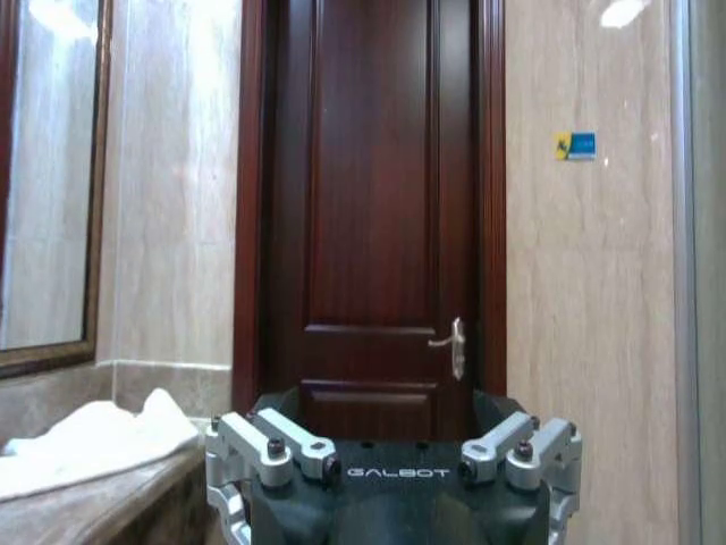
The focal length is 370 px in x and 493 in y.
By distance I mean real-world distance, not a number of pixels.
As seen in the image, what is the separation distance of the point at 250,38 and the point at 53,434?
95.2cm

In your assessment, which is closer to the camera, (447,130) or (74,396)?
(74,396)

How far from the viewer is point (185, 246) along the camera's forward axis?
1141 mm

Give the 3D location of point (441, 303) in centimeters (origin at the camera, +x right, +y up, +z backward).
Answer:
(22.7, -6.6, -120.5)

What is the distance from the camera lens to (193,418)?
1086mm

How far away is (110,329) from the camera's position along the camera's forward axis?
1.106 metres

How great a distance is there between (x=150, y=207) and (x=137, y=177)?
0.083 m

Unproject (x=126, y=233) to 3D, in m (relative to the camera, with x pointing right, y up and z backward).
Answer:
(-0.772, 0.102, -1.144)

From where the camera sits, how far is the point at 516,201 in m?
1.128

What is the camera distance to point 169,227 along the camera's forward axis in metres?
1.145

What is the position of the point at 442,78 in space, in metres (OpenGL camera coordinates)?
(0.237, 0.497, -1.237)

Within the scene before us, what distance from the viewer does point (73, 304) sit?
110.1 centimetres

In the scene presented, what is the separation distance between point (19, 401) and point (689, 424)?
66.77 inches

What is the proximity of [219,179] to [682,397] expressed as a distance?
145.2 centimetres

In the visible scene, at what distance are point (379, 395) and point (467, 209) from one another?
21.22 inches

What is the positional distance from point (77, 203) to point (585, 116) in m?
1.581

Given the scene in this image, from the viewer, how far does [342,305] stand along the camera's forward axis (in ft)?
3.999

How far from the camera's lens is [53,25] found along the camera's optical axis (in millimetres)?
1152

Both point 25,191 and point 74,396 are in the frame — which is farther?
point 25,191

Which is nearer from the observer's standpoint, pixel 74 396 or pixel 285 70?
pixel 74 396

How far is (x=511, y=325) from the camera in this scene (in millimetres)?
1111
